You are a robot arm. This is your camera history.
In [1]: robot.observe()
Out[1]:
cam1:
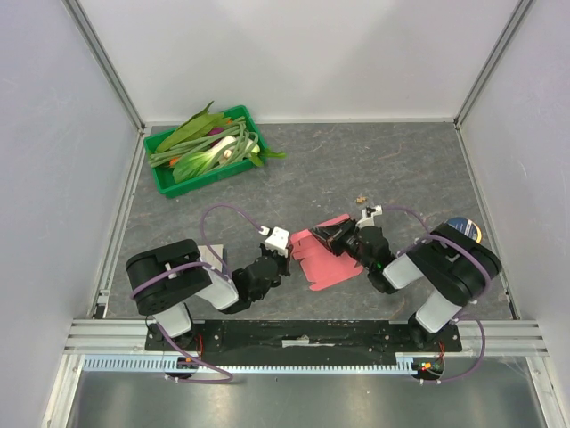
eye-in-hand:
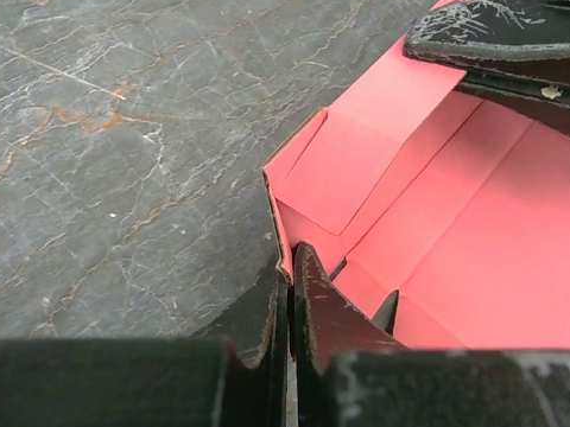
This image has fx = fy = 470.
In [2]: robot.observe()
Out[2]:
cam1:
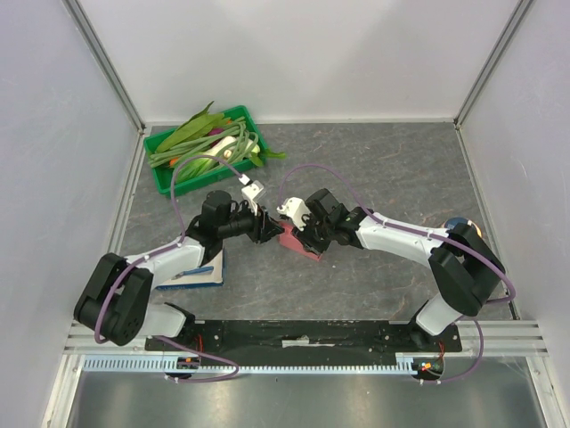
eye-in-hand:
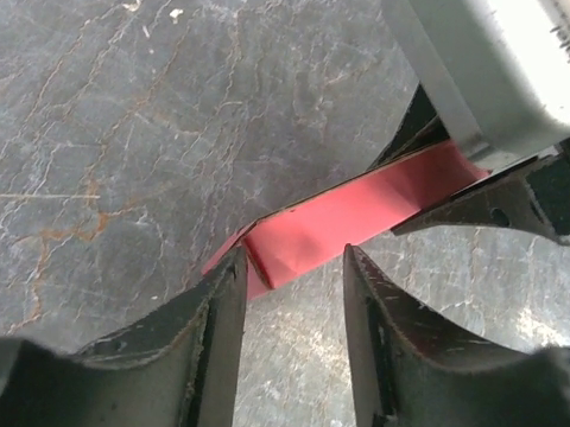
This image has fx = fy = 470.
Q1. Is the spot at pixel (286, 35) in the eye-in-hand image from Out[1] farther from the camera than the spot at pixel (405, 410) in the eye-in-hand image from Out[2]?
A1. yep

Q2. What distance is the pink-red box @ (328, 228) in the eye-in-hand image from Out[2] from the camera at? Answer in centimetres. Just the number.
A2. 18.0

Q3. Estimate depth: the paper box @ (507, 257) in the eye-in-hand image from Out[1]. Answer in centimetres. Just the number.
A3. 18.6

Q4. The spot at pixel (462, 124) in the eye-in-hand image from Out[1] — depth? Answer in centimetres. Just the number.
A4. 20.8

